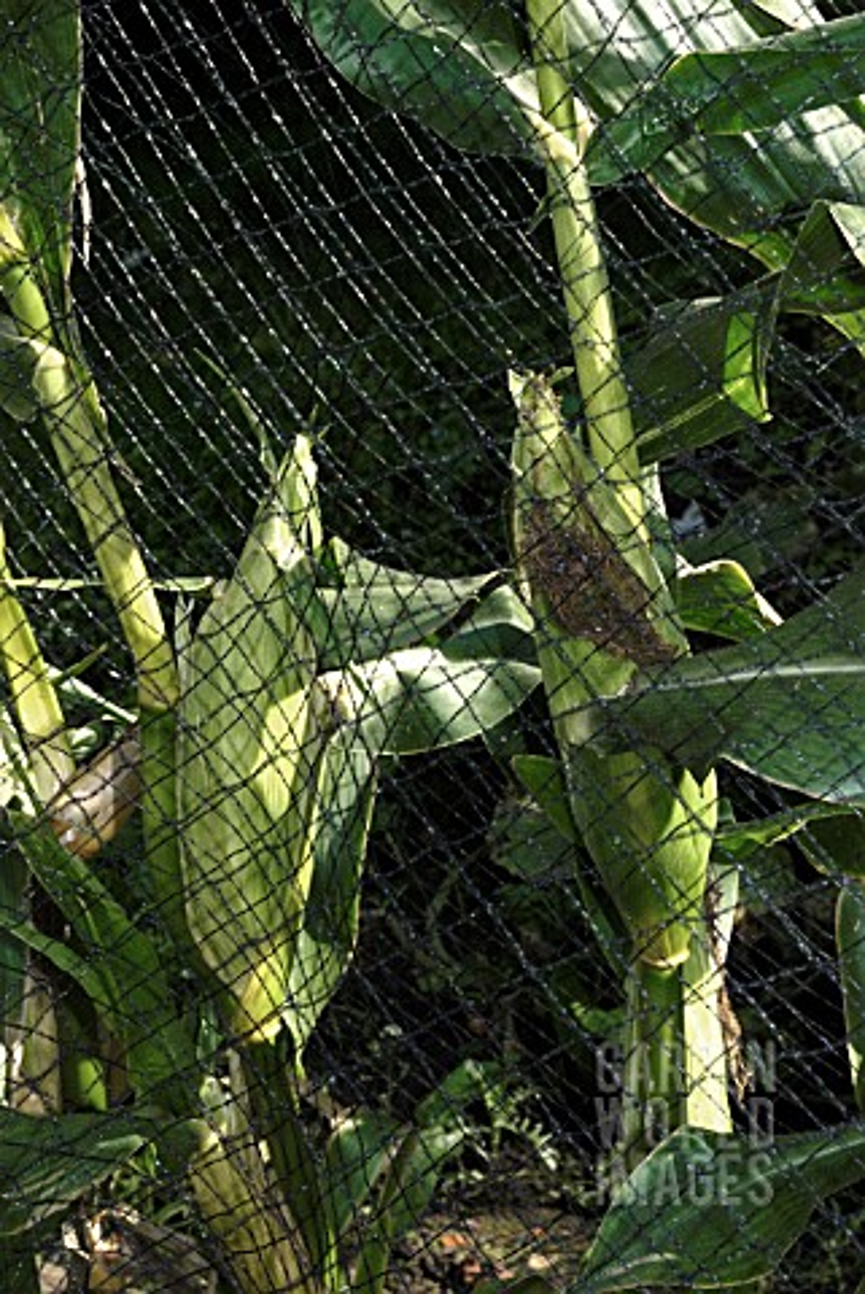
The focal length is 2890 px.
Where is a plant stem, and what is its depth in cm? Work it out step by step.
Position in the image: (109, 529)
Edge pixels: (47, 349), (168, 707)
Apparent size = √((168 - 47)² + (707 - 349)²) = 378 px
Actual size ≈ 16.1 cm
Depth = focal length × actual size / apparent size = 2890 × 16.1 / 378 = 123.1 cm
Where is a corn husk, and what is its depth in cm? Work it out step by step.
Position in the image: (254, 756)
Edge pixels: (238, 1031), (303, 438)
Apparent size = √((303 - 238)² + (1031 - 438)²) = 597 px
Actual size ≈ 24.8 cm
Depth = focal length × actual size / apparent size = 2890 × 24.8 / 597 = 120.1 cm
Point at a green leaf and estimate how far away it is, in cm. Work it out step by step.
Position in the image: (332, 888)
Edge pixels: (300, 1055), (357, 745)
Apparent size = √((357 - 300)² + (1055 - 745)²) = 315 px
Actual size ≈ 13.7 cm
Depth = focal length × actual size / apparent size = 2890 × 13.7 / 315 = 125.7 cm
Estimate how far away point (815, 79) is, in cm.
109.7
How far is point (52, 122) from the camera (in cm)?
122.9
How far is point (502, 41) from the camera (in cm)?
120.6
